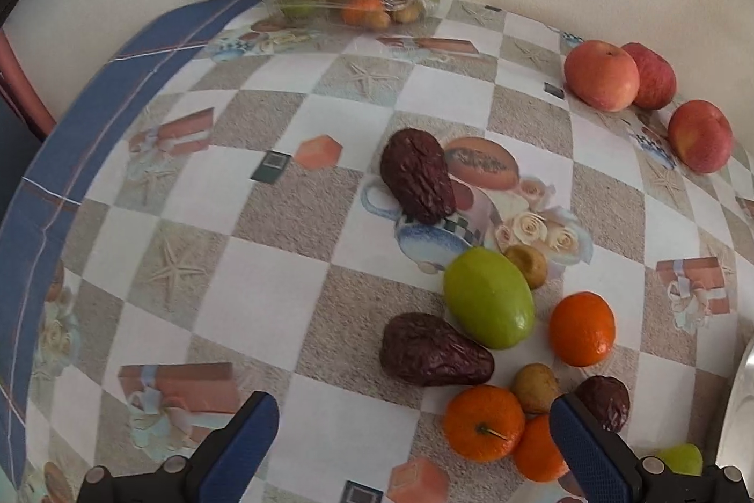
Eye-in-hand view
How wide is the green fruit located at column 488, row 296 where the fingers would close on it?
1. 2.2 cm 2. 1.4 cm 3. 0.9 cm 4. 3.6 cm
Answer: 4
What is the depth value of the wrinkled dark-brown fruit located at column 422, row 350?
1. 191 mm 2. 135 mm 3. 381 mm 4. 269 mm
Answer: 2
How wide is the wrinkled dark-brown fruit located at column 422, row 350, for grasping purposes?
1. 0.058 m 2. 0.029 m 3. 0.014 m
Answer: 2
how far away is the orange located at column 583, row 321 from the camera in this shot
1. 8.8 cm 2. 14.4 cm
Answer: 2
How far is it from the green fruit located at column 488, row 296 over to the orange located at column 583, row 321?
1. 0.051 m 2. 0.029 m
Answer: 1
